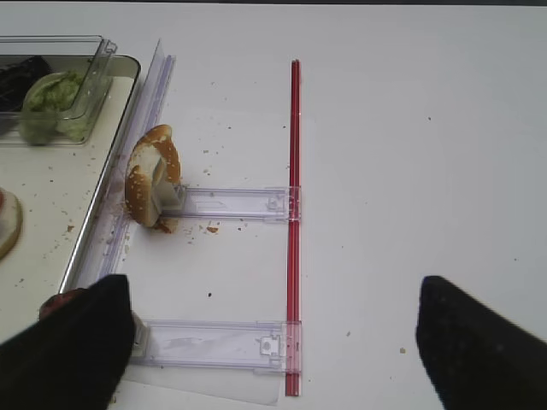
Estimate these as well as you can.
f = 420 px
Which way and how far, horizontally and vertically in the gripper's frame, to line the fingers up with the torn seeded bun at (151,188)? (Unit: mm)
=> It's 99 mm to the left and 48 mm down.
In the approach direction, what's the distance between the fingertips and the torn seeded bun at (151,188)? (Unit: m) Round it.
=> Roughly 0.22 m ahead of the tips.
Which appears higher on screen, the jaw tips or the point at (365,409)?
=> In the picture, the jaw tips appear higher than the point at (365,409).
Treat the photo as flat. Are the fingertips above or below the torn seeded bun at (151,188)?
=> The fingertips appear below the torn seeded bun at (151,188) in the photo.
